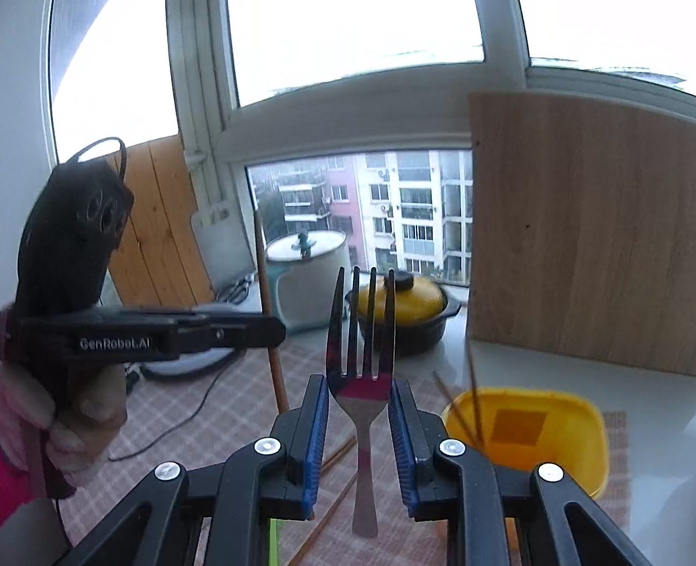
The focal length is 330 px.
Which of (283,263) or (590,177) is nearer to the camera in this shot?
(590,177)

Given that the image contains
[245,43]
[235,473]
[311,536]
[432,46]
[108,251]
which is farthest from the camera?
[245,43]

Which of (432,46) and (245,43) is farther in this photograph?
(245,43)

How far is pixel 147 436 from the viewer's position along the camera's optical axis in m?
0.42

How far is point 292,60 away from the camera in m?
0.60

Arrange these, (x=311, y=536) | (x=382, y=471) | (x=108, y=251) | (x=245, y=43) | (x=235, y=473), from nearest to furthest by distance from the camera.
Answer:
1. (x=235, y=473)
2. (x=108, y=251)
3. (x=311, y=536)
4. (x=382, y=471)
5. (x=245, y=43)

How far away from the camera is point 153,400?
1.624 ft

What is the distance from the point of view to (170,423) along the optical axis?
0.45 metres

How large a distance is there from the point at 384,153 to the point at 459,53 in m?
0.27

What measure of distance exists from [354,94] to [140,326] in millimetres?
573

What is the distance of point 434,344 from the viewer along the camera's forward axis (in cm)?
53.7

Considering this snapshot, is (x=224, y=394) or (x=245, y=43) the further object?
(x=245, y=43)

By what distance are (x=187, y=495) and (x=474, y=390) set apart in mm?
256

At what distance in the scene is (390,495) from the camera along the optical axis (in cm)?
31.5

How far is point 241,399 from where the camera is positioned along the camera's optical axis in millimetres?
488

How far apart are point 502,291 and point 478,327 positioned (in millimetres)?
82

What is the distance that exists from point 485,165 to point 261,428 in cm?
51.3

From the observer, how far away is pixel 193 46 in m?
0.63

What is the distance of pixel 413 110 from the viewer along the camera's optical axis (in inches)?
19.76

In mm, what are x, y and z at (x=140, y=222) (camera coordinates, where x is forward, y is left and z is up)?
(626, 464, 140)

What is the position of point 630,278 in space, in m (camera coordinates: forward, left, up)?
(0.369, -0.436, 0.013)

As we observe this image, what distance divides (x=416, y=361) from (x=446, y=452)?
0.47 metres

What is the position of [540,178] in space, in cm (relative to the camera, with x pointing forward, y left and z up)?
(40.9, -28.3, 15.8)
